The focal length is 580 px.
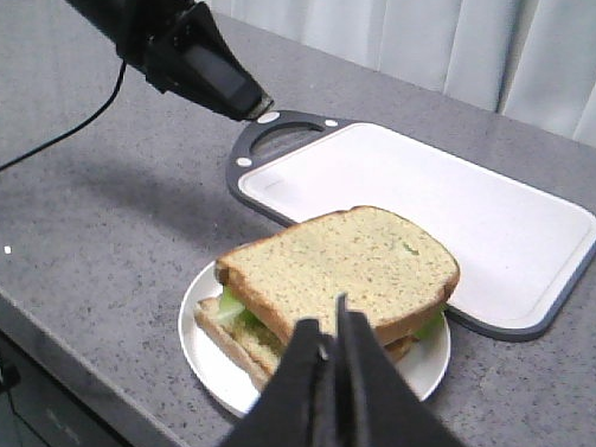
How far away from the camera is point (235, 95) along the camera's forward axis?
391 millimetres

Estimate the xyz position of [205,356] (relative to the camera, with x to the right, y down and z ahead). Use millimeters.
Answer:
(-59, 86, 385)

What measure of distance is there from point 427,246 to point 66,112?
0.464 metres

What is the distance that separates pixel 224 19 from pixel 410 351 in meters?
0.793

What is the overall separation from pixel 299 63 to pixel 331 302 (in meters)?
0.607

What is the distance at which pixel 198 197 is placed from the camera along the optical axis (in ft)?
1.809

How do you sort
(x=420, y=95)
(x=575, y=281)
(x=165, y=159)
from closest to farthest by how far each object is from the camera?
(x=575, y=281) → (x=165, y=159) → (x=420, y=95)

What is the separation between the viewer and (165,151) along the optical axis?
61.9 cm

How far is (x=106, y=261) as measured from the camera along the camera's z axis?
1.523 feet

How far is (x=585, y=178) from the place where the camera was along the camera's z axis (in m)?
0.659

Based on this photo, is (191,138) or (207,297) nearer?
(207,297)

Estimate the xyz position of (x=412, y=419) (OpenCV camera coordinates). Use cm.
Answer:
(1.5, 2.6, 7.7)

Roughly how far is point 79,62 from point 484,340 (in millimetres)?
643

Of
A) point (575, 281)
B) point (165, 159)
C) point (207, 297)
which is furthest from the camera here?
point (165, 159)

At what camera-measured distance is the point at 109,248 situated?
1.569ft

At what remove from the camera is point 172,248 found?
0.484 m

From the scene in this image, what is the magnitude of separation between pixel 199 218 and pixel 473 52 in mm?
473

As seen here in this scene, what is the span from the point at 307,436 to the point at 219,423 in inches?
11.62

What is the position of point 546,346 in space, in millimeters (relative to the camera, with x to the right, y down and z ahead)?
(183, 90, 428)

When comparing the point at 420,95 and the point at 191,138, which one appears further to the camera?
the point at 420,95

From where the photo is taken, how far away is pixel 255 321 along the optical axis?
388mm

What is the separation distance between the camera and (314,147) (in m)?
0.646

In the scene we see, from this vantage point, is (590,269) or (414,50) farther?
(414,50)
